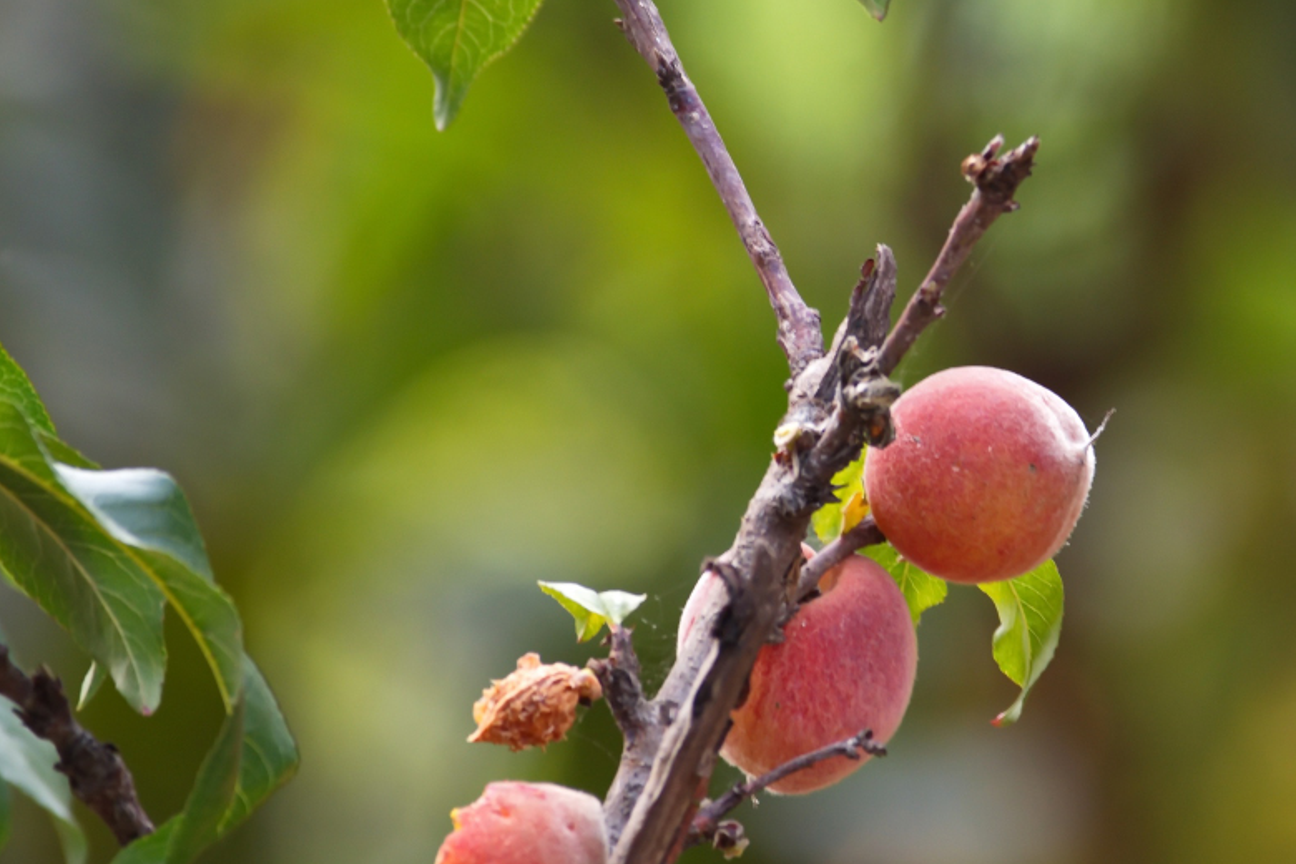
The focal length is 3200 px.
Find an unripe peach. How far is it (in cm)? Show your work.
Pixel: (979, 474)
Opposite edges: (874, 519), (1085, 429)
Apparent size = √((1085 − 874)² + (519 − 429)²) = 229 px
Real size ≈ 4.0 cm
Distance = focal length × real size / apparent size = 3200 × 4.0 / 229 = 55.9 cm
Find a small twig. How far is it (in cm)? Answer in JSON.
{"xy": [662, 60], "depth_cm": 56.3}
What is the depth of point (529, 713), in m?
0.575
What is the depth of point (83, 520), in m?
0.532
